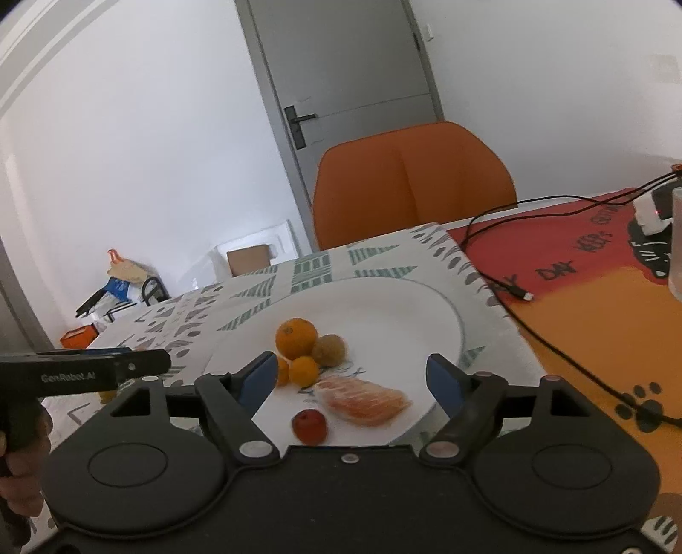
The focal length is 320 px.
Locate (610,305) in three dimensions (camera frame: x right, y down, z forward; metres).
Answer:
(0.244, 0.021, 0.225)

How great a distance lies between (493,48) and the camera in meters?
0.795

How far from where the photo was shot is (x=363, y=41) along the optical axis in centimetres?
130.9

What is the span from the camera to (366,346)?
0.883ft

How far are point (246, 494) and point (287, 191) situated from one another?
1.713 meters

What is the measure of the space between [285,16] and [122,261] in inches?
69.25

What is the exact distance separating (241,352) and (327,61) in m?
1.615

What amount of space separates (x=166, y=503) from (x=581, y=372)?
243 mm

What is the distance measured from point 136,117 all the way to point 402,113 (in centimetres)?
153.1

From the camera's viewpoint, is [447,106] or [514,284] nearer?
[514,284]

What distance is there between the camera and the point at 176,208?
5.343ft

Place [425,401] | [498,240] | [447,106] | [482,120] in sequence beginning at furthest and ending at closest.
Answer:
[447,106] → [482,120] → [498,240] → [425,401]

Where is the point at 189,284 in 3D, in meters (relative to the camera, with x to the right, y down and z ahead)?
(-0.923, 0.009, 1.665)

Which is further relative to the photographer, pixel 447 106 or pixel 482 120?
pixel 447 106

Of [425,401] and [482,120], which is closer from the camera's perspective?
[425,401]

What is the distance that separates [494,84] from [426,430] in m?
1.192

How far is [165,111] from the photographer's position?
4.522 ft

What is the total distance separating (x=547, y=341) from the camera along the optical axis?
0.700 ft

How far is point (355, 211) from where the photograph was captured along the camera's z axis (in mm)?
706

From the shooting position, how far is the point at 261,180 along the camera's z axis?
5.270ft

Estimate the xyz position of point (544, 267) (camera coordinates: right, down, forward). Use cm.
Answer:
(22.1, -1.7, 31.3)

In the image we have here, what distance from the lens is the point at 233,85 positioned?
136.6 cm

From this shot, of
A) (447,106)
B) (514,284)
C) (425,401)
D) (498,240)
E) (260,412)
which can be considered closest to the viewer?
(425,401)
